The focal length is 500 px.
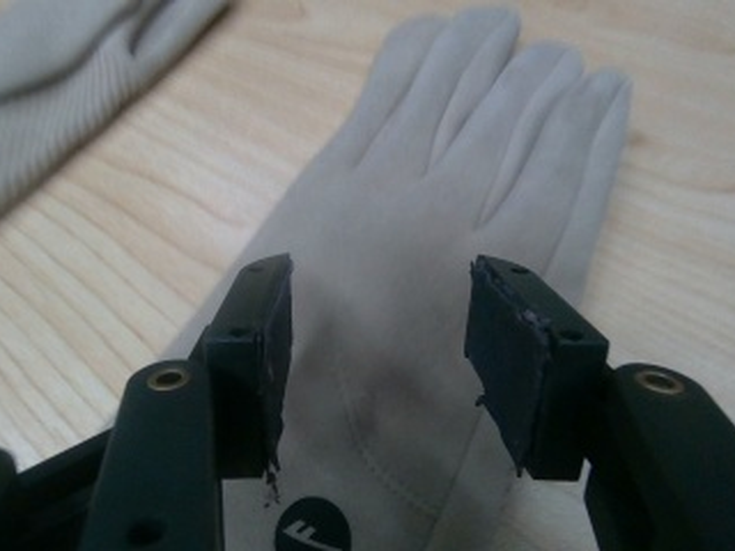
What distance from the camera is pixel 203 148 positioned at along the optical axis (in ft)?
0.536

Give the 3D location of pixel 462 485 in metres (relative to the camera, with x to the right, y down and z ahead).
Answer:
(0.017, 0.038, 0.090)

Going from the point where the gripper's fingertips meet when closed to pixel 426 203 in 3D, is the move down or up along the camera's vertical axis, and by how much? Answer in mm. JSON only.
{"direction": "up", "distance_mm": 25}

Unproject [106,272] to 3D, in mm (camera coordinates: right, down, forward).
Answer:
(-76, -1, 139)

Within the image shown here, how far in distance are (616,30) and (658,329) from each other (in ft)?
0.399

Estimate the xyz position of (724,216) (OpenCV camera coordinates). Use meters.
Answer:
(0.101, -0.017, 0.148)

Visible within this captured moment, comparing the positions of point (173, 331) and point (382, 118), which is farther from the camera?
point (382, 118)

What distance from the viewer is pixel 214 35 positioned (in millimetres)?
194

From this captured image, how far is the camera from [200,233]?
146 millimetres

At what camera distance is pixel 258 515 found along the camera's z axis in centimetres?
8.8

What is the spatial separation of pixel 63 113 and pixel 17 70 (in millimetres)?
25

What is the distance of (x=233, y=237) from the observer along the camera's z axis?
0.477ft

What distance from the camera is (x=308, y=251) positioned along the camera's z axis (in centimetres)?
12.1

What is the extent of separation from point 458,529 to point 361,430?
24 mm

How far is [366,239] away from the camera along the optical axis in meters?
0.120

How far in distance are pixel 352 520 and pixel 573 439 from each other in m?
0.041

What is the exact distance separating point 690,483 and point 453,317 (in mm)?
58

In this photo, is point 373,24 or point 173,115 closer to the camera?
point 173,115

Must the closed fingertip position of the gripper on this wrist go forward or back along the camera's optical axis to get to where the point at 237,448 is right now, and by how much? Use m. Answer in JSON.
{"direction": "back", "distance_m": 0.044}

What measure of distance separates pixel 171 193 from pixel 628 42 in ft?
0.560

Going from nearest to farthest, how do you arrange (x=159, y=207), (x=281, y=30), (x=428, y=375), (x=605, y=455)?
1. (x=605, y=455)
2. (x=428, y=375)
3. (x=159, y=207)
4. (x=281, y=30)

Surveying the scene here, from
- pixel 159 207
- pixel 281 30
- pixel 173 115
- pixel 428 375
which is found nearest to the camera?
pixel 428 375

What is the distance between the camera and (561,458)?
7.2 cm

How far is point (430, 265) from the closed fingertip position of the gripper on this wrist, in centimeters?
1.6

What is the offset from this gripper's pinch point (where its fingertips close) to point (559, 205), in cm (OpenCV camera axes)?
(4.5, -2.3, 1.1)

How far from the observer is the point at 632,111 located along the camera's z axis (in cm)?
17.0

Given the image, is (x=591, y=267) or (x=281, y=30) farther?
(x=281, y=30)
